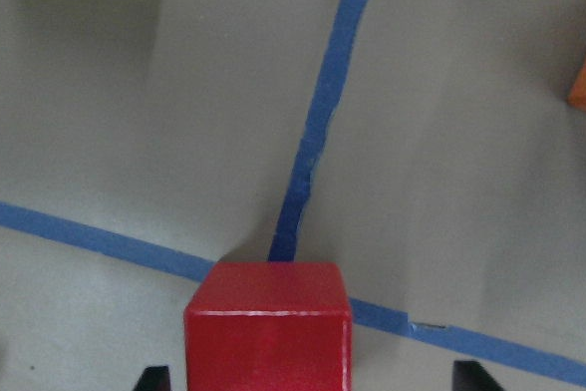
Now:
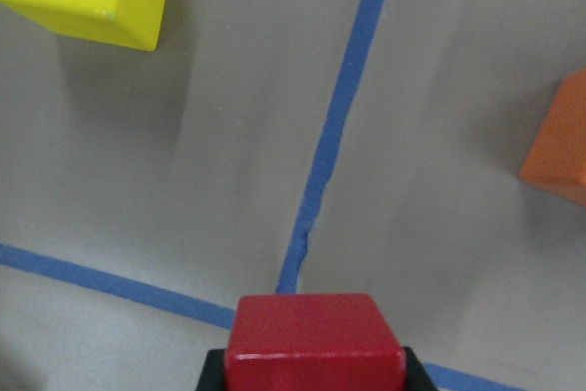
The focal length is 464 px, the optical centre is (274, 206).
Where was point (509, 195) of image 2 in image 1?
[556, 122]
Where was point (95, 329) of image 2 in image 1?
[61, 288]
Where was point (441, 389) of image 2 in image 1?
[467, 356]
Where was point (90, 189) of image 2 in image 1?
[49, 121]
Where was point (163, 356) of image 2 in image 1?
[142, 319]
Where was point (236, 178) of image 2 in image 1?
[224, 105]
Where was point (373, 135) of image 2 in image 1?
[390, 49]
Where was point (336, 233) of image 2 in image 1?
[344, 172]
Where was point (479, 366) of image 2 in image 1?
[513, 329]
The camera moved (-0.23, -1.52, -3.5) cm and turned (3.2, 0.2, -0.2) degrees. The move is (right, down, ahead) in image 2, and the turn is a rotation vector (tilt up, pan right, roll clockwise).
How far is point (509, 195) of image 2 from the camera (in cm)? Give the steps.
Same point in image 1: (556, 122)
Lens distortion: small
Without the rotation = (556, 122) rotated by (-3.2, -0.2, 0.2) degrees = (552, 150)
Shift in y = 150 - 195 = -45 px
Pixels from centre = 150 - 206 = -56 px
Depth = (focal length * move down - pixels from centre * move ahead) / shift = (464 * (-1.52) - (-56) * (-3.5)) / (-45) = (-705.28 - 196) / (-45) = -901.28 / (-45) = 20.0 cm
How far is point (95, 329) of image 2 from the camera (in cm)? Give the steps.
Same point in image 1: (61, 288)
Lens distortion: small
Without the rotation = (61, 288) rotated by (-3.2, -0.2, 0.2) degrees = (56, 314)
Shift in x = 56 - 95 = -39 px
Pixels from centre = 56 - 274 = -218 px
Depth = (focal length * move right - pixels from centre * move ahead) / shift = (464 * (-0.23) - (-218) * (-3.5)) / (-39) = (-106.72 - 763) / (-39) = -869.72 / (-39) = 22.3 cm
